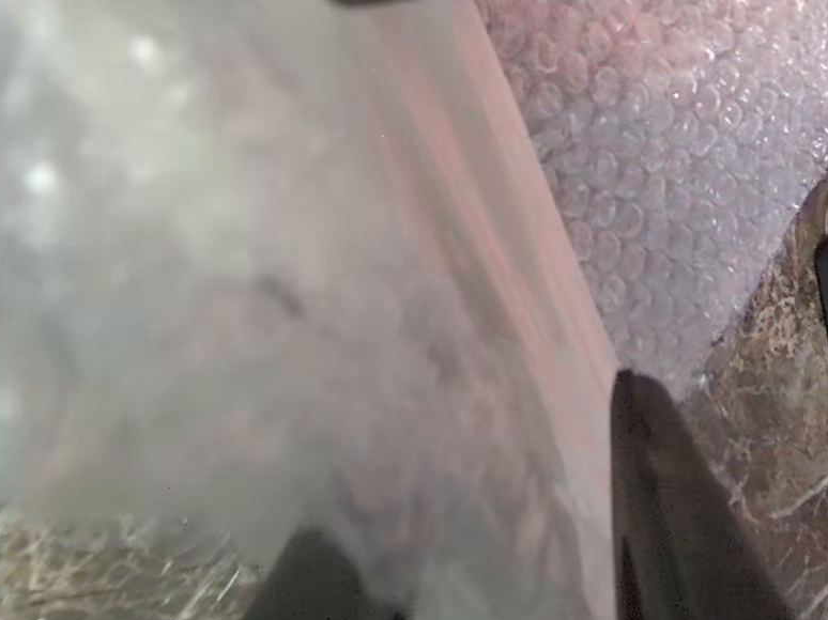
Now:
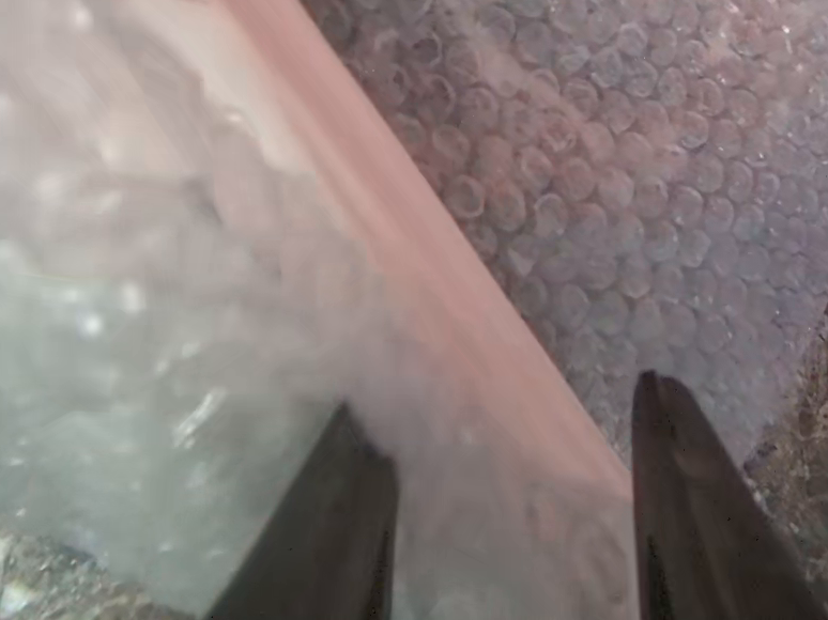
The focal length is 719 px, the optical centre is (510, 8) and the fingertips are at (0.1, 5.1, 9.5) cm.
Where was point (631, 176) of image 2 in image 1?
[671, 64]
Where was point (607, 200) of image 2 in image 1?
[649, 82]
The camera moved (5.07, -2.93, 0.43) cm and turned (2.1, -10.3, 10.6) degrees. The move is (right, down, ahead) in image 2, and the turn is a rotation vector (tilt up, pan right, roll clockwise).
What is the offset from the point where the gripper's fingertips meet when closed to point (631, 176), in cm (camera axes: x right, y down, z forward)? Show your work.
Match in image 1: (671, 64)
Lens distortion: small
Corrected for the turn = (671, 64) rotated by (-2.1, 10.3, -10.6) degrees = (825, 50)
Parallax in x = 825 − 631 = 194 px
Pixels from centre = 825 − 510 = 315 px
Depth = (focal length × move right − pixels from centre × move ahead) ÷ parallax = (719 × 5.07 − 315 × 0.43) ÷ 194 = (3645.33 − 135.45) ÷ 194 = 3509.88 ÷ 194 = 18.1 cm
Right of the camera ≈ 3.0 cm
Down from the camera ≈ 4.0 cm
From the fingertips = (right, down, depth) − fingertips = (3.0, 4.0, 18.1) − (0.1, 5.1, 9.5) = (2.9, -1.1, 8.6) cm
Between the fingers? no
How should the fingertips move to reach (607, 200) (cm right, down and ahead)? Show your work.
Match in image 1: (649, 82)
Lens distortion: small
Corrected for the turn = (649, 82) rotated by (-2.1, 10.3, -10.6) degrees = (804, 73)
Parallax in x = 804 − 607 = 197 px
Pixels from centre = 804 − 510 = 294 px
Depth = (focal length × move right − pixels from centre × move ahead) ÷ parallax = (719 × 5.07 − 294 × 0.43) ÷ 197 = (3645.33 − 126.42) ÷ 197 = 3518.91 ÷ 197 = 17.9 cm
Right of the camera ≈ 2.4 cm
Down from the camera ≈ 4.5 cm
From the fingertips = (right, down, depth) − fingertips = (2.4, 4.5, 17.9) − (0.1, 5.1, 9.5) = (2.3, -0.6, 8.4) cm
Between the fingers? no
